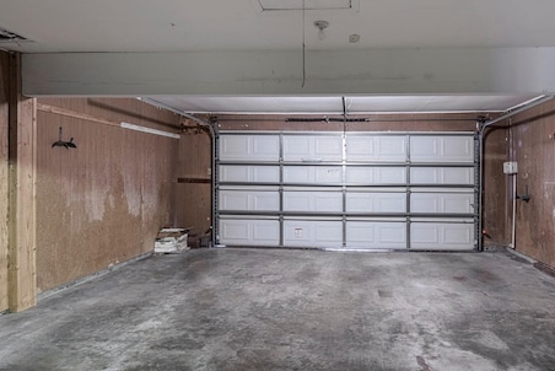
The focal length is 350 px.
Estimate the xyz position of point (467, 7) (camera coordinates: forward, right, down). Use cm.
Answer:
(213, 123, -115)

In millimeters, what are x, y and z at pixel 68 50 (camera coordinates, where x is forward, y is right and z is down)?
(3439, -1847, -1213)

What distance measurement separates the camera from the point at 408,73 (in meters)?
2.94

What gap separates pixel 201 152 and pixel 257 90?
3.83 metres

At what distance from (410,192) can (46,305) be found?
524 cm

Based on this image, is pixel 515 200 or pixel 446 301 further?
pixel 515 200

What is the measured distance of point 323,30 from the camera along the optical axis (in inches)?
104

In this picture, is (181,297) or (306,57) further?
(181,297)

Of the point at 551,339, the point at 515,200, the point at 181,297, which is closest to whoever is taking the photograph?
the point at 551,339

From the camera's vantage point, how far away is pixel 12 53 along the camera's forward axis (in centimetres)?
352

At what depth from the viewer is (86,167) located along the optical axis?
15.3 ft

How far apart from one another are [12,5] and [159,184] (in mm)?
3938

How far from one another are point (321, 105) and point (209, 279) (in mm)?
3041

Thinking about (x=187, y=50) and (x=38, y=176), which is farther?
(x=38, y=176)

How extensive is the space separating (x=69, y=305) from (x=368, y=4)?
12.5 ft

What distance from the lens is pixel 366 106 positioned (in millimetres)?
5534

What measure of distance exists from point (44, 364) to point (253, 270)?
8.76 feet

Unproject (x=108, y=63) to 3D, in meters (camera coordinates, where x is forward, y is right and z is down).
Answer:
(3.41, -1.49, -1.11)

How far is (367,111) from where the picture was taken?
595 cm

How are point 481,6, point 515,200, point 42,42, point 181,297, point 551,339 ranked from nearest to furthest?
point 481,6 → point 551,339 → point 42,42 → point 181,297 → point 515,200

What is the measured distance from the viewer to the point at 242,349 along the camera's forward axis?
2625mm

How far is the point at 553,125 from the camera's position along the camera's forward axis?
4290 mm

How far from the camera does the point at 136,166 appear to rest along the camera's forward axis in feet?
18.6
